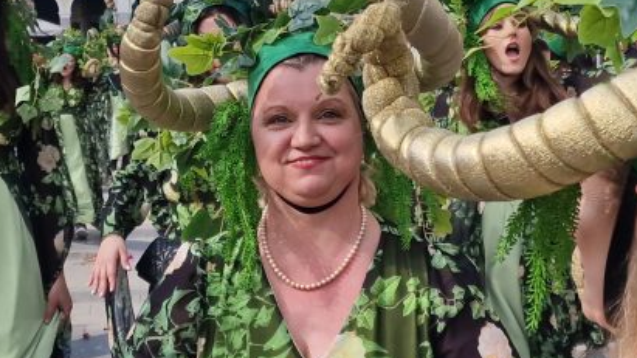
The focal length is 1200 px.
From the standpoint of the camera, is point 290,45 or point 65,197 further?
point 65,197

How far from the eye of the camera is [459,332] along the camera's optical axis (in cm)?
242

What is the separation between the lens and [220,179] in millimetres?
2628

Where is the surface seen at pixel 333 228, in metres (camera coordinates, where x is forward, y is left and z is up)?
(2.52, -0.03, -0.10)

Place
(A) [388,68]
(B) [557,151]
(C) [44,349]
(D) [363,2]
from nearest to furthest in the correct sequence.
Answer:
(B) [557,151] < (A) [388,68] < (D) [363,2] < (C) [44,349]

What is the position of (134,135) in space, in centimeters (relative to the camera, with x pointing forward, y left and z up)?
(495, 76, 18)

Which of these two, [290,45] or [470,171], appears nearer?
[470,171]

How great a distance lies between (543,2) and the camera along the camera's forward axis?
5.78 feet

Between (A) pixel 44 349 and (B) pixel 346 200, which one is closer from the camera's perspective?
(B) pixel 346 200

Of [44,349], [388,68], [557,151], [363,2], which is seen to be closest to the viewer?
[557,151]

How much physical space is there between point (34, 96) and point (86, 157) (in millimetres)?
751

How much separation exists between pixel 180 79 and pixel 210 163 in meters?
1.52

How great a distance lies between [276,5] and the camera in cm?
493

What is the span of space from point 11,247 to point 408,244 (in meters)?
2.30

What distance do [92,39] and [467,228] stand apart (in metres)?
4.40

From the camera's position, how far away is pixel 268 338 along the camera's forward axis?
2.42m

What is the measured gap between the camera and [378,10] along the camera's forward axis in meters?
1.79

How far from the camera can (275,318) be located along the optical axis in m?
2.43

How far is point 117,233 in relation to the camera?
16.4ft

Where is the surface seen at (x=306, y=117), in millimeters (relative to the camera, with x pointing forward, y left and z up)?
(2424, 25, 125)

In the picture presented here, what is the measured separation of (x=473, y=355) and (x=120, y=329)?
12.2ft

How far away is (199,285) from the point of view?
2482mm

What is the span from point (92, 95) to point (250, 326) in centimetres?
408
